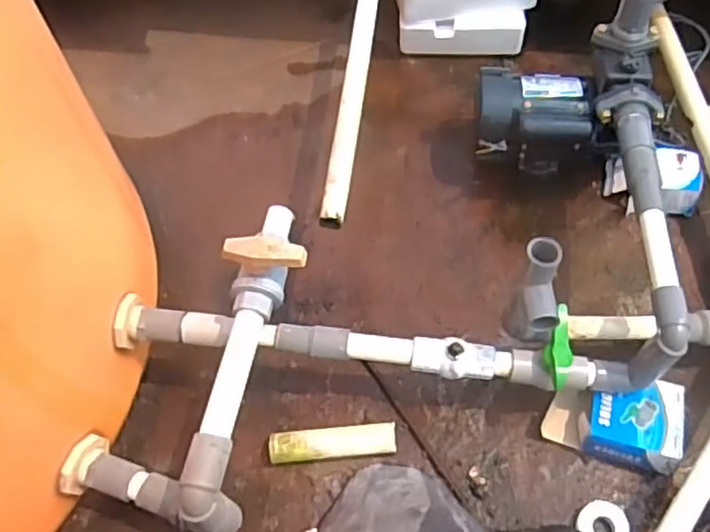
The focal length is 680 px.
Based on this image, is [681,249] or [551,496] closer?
[551,496]

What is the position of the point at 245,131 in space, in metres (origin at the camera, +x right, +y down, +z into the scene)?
(-0.161, -0.203, 1.030)

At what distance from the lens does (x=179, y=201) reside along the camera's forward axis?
3.122 ft

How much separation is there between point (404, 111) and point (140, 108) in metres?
0.406

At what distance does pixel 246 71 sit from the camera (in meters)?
1.117

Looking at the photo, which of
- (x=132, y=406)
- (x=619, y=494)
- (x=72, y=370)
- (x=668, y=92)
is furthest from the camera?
(x=668, y=92)

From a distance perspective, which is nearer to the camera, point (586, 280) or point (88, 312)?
point (88, 312)

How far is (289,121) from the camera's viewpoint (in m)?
1.036

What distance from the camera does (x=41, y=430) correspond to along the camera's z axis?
24.59 inches

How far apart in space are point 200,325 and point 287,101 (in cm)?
46.7

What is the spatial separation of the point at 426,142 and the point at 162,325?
1.542ft

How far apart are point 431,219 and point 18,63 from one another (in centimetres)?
52.9

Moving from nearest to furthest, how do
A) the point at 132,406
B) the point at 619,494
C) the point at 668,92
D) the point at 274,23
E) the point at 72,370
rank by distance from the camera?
the point at 72,370 < the point at 619,494 < the point at 132,406 < the point at 668,92 < the point at 274,23

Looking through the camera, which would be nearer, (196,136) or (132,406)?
(132,406)

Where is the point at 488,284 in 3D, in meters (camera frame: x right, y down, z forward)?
(0.173, 0.023, 0.856)

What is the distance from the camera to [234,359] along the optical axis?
0.635 meters

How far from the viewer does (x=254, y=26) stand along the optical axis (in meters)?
1.184

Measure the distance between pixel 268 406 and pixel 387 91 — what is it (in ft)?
1.702

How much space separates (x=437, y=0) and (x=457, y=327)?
0.513 metres

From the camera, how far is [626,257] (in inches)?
34.20

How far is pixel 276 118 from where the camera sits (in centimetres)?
104.5

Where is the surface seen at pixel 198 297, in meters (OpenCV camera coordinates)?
(-0.195, 0.038, 0.889)

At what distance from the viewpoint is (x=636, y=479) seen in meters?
0.727
